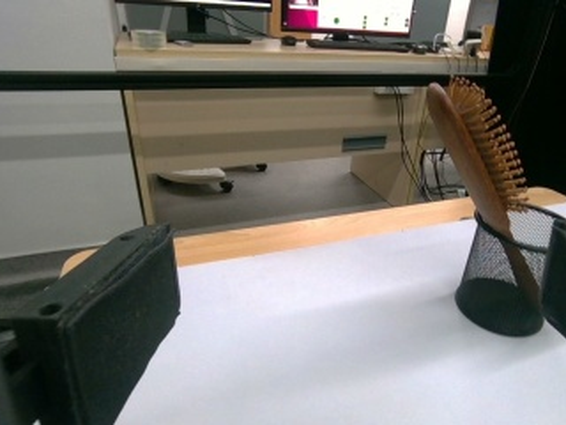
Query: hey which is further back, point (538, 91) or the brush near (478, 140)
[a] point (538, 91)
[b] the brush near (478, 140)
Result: [a] point (538, 91)
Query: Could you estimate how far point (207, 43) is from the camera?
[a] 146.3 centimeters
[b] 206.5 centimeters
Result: [a] 146.3 centimeters
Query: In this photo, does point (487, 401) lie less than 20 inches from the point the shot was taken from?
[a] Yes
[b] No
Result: [a] Yes
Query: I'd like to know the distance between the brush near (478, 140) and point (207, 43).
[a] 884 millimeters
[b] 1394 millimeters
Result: [b] 1394 millimeters
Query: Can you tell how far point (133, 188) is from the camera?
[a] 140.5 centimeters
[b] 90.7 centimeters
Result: [a] 140.5 centimeters
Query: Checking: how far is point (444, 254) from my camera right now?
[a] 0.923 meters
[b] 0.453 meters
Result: [b] 0.453 meters
